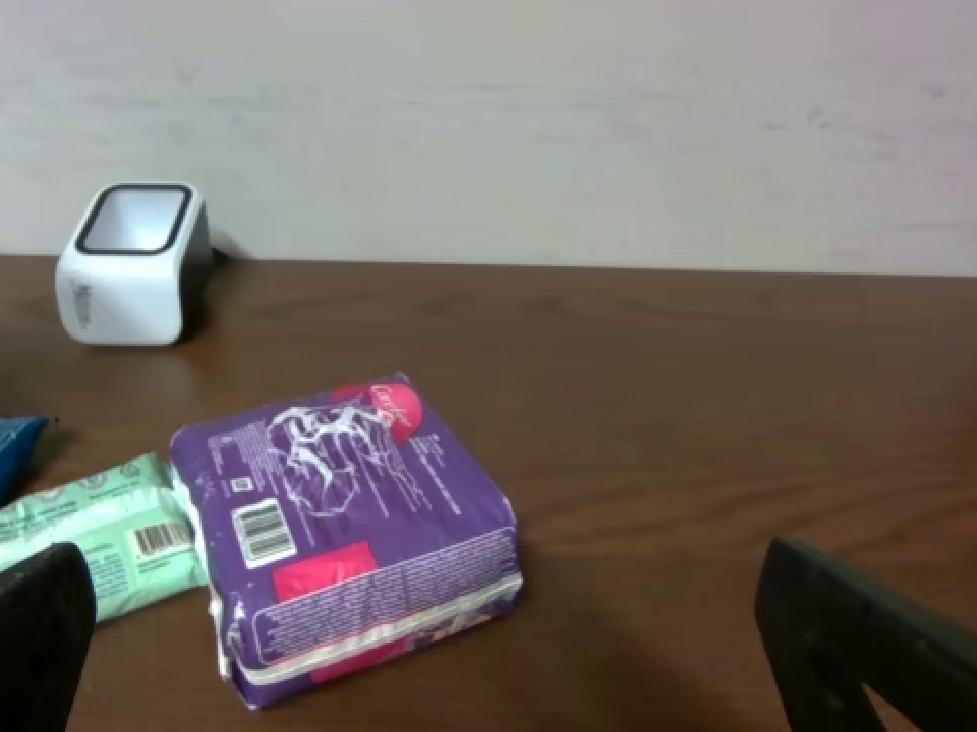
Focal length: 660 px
If you number the objects in this photo along a horizontal line so that the purple pack gets a smaller number than the packet seen at (110, 511), do you start counting from the right or left?
A) right
B) left
A) right
Suppose a bug flipped the camera feed horizontally. Would the packet seen at (110, 511) then show up to the left or right of the purple pack?
A) left
B) right
B) right
